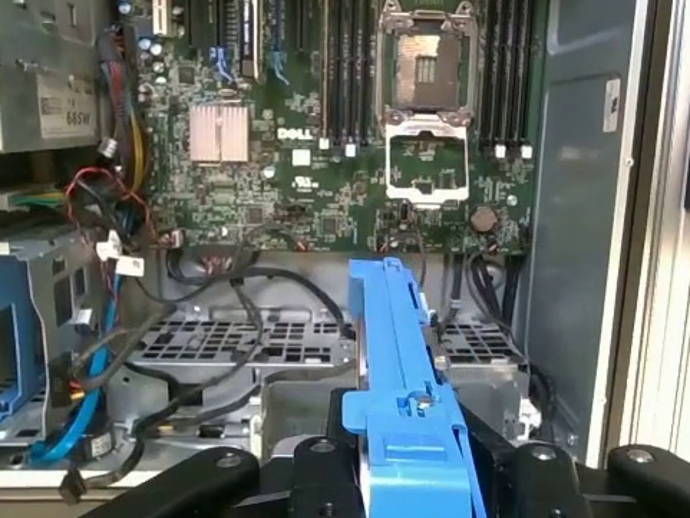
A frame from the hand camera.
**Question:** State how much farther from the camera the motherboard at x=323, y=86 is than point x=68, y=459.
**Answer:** Estimated 3.6 in.

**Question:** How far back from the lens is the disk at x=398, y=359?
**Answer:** I'd estimate 6.0 in.

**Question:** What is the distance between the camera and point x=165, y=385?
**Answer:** It's roughly 15.8 in from the lens.

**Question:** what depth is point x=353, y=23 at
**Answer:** Somewhere near 16.6 in.

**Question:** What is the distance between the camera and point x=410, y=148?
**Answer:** Its depth is about 17.6 in.

